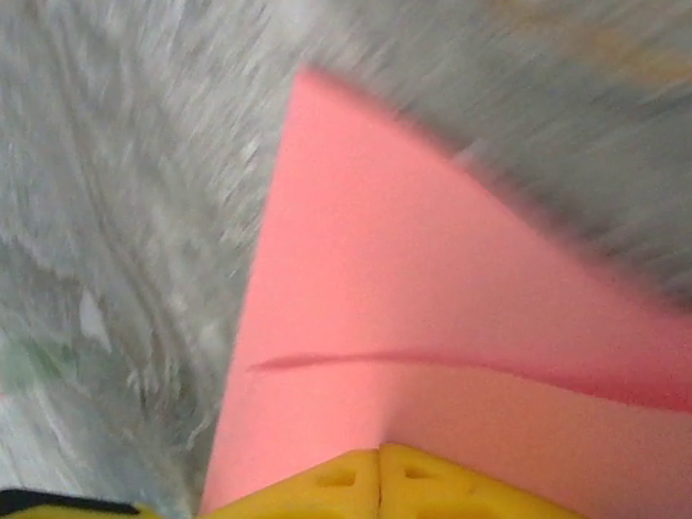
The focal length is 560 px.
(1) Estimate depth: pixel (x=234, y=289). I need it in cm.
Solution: ~11.8 cm
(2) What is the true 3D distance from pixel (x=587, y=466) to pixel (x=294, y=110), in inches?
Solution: ~2.7 in
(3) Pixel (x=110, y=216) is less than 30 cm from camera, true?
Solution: Yep
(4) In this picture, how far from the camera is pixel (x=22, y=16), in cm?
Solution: ~16.9 cm
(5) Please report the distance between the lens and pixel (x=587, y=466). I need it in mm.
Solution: ~69 mm
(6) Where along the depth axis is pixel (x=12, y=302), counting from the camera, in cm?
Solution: ~23.8 cm
